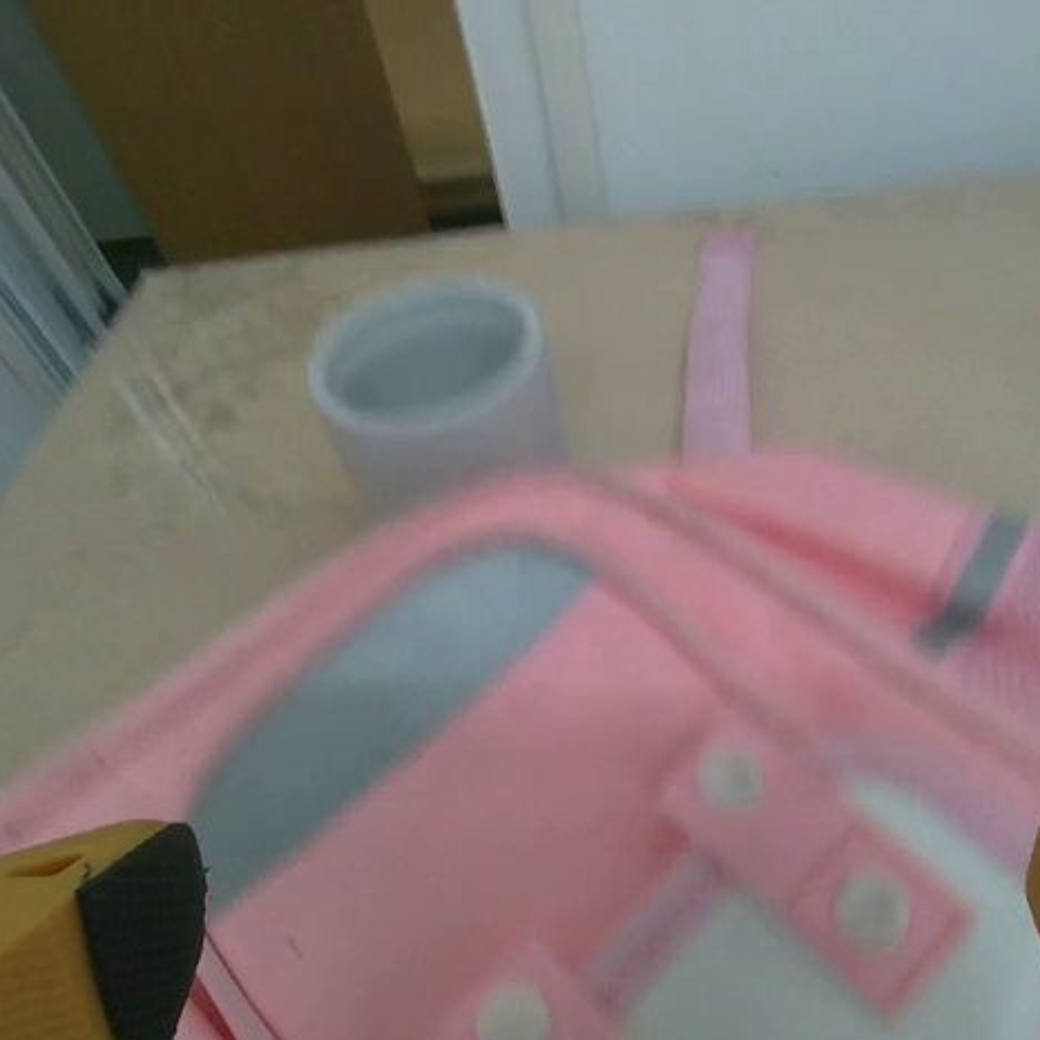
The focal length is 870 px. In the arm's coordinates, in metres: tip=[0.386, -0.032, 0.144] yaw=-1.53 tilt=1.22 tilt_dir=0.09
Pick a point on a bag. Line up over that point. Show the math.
Bag: pixel (661, 768)
Going straight down, the gripper lands at: (662, 1037)
Error right in the image ≈ 0.003 m
Error up in the image ≈ 0.049 m
Image right, in the arm's axes = (cos(yaw), sin(yaw)) = (cos(-1.53), sin(-1.53)) = (0.041, -0.999)
Image up, in the arm's axes = (-sin(yaw), cos(yaw)) = (0.999, 0.041)
Move = error right × image right + error up × image up = 0.003 × (0.041, -0.999) + 0.049 × (0.999, 0.041) = (0.049, -0.001) m
Target = tip + move = (0.386, -0.032) + (0.049, -0.001) = (0.435, -0.033) m
Distance to move = √(0.049² + (-0.001)²) = 0.049 m
Lined up before moving (within 0.02 m)? 0.049 ≥ 0.02, so no
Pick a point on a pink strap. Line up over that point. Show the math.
Pink strap: pixel (717, 362)
Going straight down, the gripper lands at: (662, 1037)
Error right in the image ≈ 0.032 m
Error up in the image ≈ 0.258 m
Image right, in the arm's axes = (cos(yaw), sin(yaw)) = (cos(-1.53), sin(-1.53)) = (0.041, -0.999)
Image up, in the arm's axes = (-sin(yaw), cos(yaw)) = (0.999, 0.041)
Move = error right × image right + error up × image up = 0.032 × (0.041, -0.999) + 0.258 × (0.999, 0.041) = (0.259, -0.021) m
Target = tip + move = (0.386, -0.032) + (0.259, -0.021) = (0.645, -0.053) m
Distance to move = √(0.259² + (-0.021)²) = 0.260 m
Lined up before moving (within 0.02 m)? 0.260 ≥ 0.02, so no
